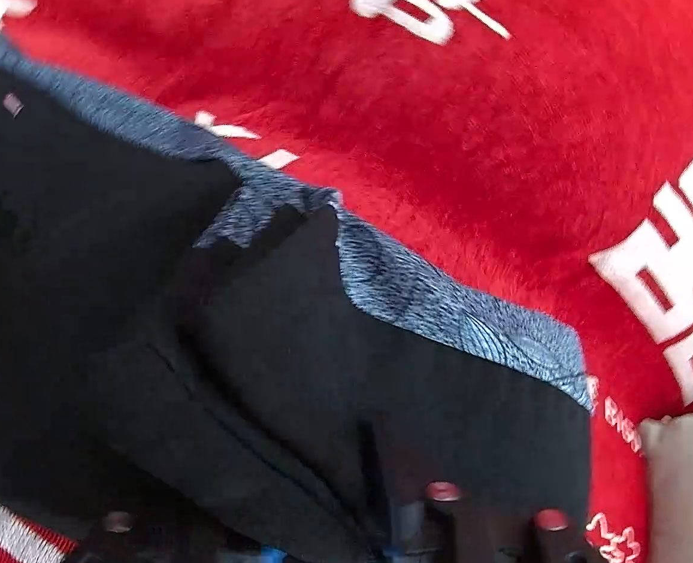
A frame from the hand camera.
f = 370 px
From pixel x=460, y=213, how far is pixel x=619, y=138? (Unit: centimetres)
roughly 14.8 centimetres
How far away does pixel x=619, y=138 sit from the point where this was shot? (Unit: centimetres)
roughly 20.0 centimetres
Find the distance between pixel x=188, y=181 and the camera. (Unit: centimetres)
roughly 16.6 centimetres
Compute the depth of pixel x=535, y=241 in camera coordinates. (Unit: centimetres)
roughly 27.9 centimetres
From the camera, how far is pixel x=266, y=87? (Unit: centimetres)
roughly 25.9 centimetres
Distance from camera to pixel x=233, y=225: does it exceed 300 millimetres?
no
